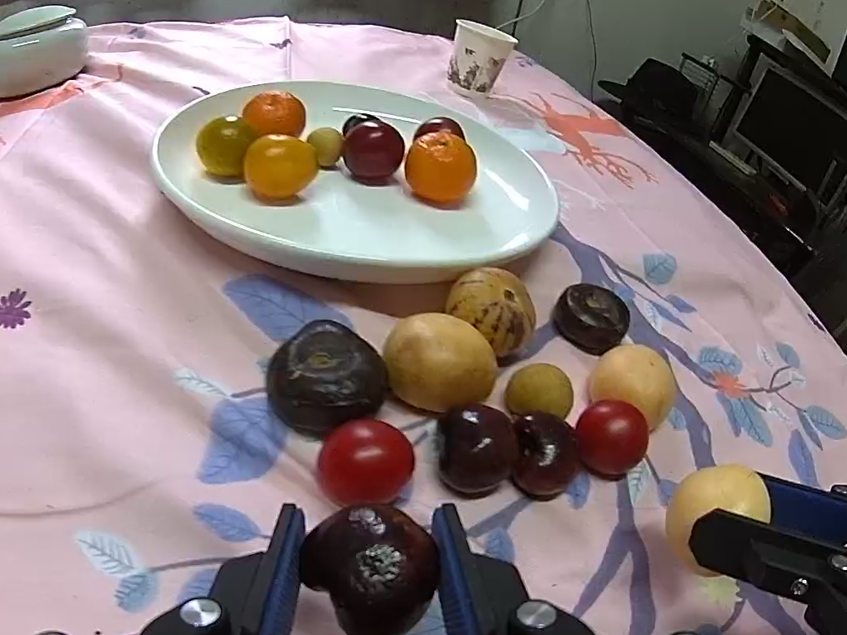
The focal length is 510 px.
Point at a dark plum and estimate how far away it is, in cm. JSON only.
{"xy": [371, 572], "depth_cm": 10.2}
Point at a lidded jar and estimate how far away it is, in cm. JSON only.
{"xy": [33, 52], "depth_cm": 36.3}
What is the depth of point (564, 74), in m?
1.175
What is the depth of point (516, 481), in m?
0.190
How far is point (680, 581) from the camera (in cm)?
16.7
